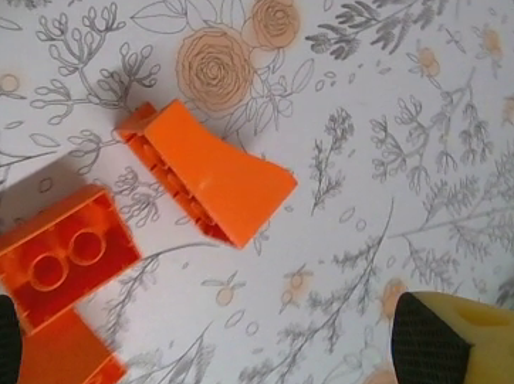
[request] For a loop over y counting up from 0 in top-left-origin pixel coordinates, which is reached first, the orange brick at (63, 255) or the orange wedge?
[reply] the orange wedge
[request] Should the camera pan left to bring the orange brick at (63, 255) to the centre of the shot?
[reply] yes
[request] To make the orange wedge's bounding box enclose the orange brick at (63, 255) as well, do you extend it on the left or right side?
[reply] left
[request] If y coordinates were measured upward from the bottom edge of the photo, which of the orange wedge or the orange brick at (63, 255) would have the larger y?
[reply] the orange wedge
